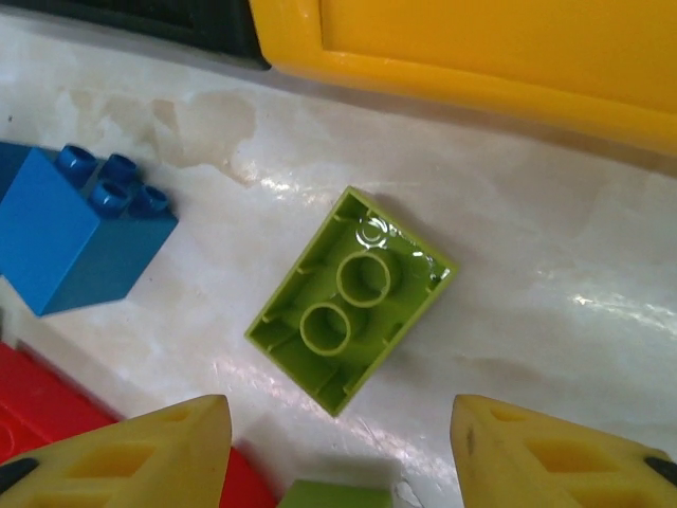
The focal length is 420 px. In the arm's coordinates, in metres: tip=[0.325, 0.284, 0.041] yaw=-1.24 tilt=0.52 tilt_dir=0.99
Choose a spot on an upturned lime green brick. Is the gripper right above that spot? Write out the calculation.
Upturned lime green brick: at (349, 300)
Spot straight below the gripper: (352, 402)
Gap right in the picture ~ -0.001 m
Gap up in the picture ~ 0.025 m
Picture right, in the arm's axes = (cos(yaw), sin(yaw)) = (cos(-1.24), sin(-1.24)) = (0.325, -0.946)
Picture up, in the arm's axes = (-sin(yaw), cos(yaw)) = (0.946, 0.325)
Move = gap right * picture right + gap up * picture up = -0.001 * (0.325, -0.946) + 0.025 * (0.946, 0.325) = (0.023, 0.009) m
New position = tip + move = (0.325, 0.284) + (0.023, 0.009) = (0.348, 0.293) m
Length of the move = sqrt(0.023**2 + 0.009**2) = 0.025 m
Lined up (within 0.02 m)? 0.025 >= 0.02, so no
